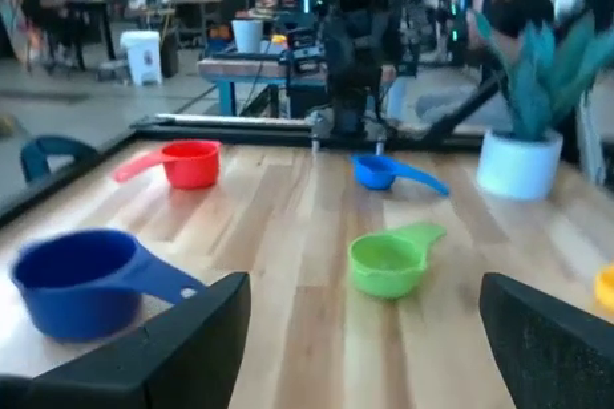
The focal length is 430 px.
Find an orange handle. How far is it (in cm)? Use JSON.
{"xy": [148, 161], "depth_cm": 53.2}
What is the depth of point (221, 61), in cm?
173.3
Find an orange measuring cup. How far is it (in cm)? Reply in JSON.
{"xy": [189, 157], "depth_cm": 59.8}
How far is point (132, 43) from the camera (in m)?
4.618
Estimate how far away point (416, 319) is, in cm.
35.0
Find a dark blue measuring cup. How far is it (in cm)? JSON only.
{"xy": [378, 169], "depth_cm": 60.4}
